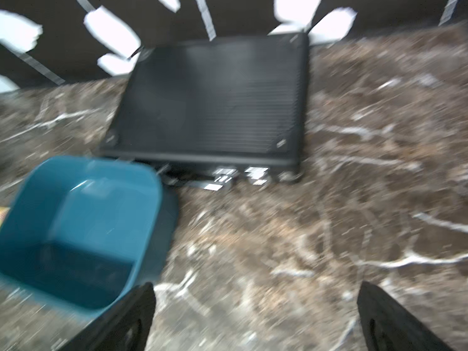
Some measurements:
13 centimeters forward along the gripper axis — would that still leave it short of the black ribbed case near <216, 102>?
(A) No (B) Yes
(B) Yes
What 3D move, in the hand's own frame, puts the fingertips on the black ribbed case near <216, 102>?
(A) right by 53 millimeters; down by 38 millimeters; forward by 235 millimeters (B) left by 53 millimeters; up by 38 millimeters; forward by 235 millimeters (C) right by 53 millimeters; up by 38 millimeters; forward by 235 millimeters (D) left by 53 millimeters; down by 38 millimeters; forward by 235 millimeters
(B) left by 53 millimeters; up by 38 millimeters; forward by 235 millimeters
